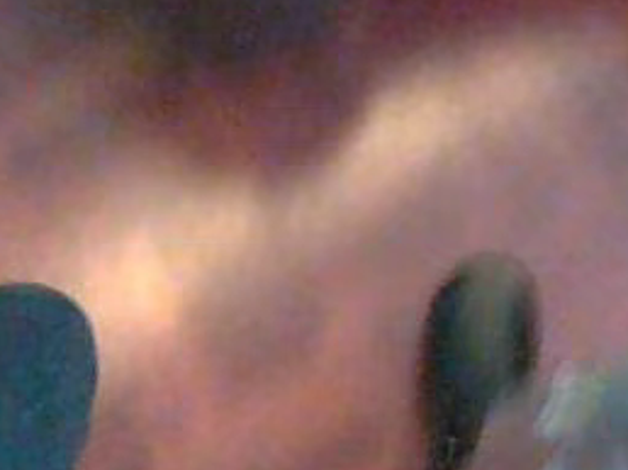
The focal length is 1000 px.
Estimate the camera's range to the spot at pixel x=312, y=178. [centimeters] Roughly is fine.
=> about 65 centimeters
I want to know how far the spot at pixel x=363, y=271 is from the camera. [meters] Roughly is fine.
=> about 0.64 meters
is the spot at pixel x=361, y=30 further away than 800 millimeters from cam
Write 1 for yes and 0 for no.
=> 0
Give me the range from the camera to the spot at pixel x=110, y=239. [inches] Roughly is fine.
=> about 25 inches
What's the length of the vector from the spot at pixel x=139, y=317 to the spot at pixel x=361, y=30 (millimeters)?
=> about 238 millimeters
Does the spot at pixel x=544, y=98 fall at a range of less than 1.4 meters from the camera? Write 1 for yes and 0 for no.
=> 1
